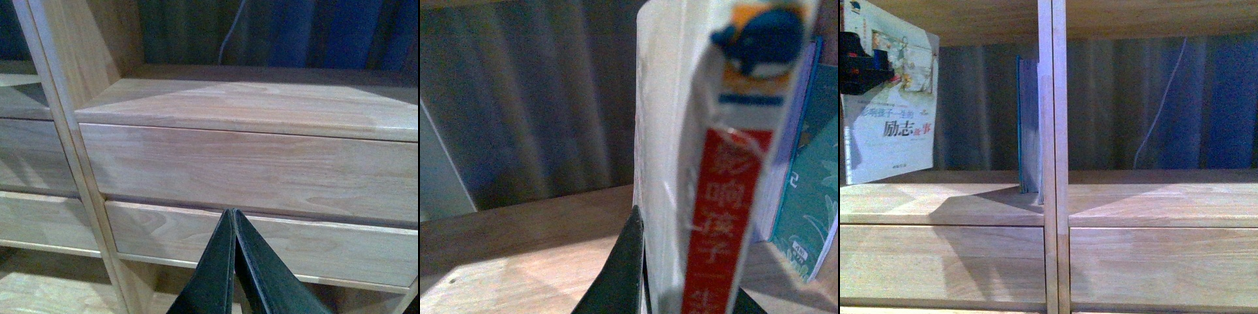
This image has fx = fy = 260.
Find the distance between the drawer fronts near [248, 162] and the camera. Give it in cm. -> 36.6
Say whether point [366, 262] sits closer to the lens than point [34, 225] does. -> yes
Point [347, 53] — depth, in cm? -> 61.1
Distance, point [126, 159] to the drawer fronts near [248, 162], in cm? -> 18.2
Is point [126, 159] less than 30 cm away from where the picture was taken? -> no
Compared to point [245, 244], how much farther from the lens is point [164, 44], in cm? -> 58.3
Please report the distance between the lens and point [309, 41]. Give it in cm. -> 61.0
Estimate the distance that separates point [245, 244] and point [34, 225]. Give it in cm. -> 58.5
